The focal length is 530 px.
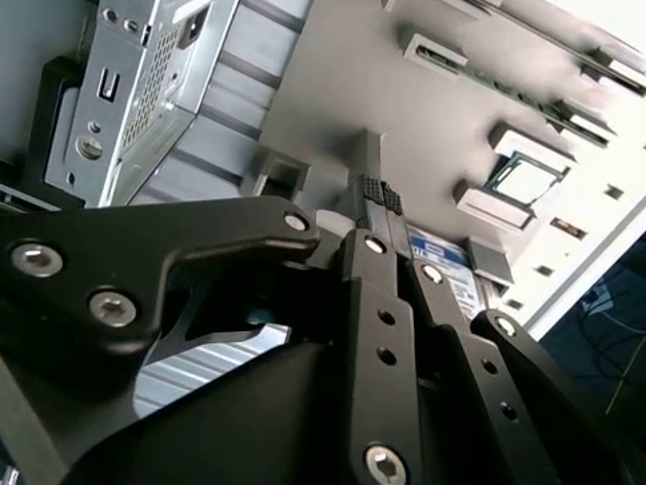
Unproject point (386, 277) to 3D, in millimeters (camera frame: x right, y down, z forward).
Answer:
(14, 8, 120)

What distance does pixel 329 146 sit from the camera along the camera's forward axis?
36.8cm

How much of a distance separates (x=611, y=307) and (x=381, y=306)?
1543 millimetres

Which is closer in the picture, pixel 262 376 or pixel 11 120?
pixel 262 376

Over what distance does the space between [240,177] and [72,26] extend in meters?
0.211

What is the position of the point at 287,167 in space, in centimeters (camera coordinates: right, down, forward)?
(-2.4, -5.2, 36.9)

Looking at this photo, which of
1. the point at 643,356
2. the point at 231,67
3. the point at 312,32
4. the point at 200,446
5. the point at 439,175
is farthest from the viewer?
the point at 643,356

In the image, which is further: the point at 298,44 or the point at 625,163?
the point at 625,163

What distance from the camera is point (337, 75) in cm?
34.1

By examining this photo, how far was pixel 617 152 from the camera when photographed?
1.187ft

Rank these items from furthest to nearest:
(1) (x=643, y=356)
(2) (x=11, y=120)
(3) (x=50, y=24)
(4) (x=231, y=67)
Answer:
(1) (x=643, y=356), (4) (x=231, y=67), (2) (x=11, y=120), (3) (x=50, y=24)

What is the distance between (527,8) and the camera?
31.0 cm

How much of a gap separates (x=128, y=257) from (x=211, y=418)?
2.9 cm

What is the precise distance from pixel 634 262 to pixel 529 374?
1.432 meters

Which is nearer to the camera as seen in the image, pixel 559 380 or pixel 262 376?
pixel 262 376

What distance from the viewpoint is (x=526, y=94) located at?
0.334 m

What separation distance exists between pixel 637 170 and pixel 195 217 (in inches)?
14.48

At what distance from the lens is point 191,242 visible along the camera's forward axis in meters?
0.093

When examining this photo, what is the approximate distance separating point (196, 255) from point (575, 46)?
31.7cm

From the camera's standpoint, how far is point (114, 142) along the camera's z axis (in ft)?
0.636

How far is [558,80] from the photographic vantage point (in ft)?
1.090

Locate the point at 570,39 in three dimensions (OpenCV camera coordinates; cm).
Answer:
(15.3, -12.5, 31.9)

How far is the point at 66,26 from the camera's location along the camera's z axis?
0.612 ft
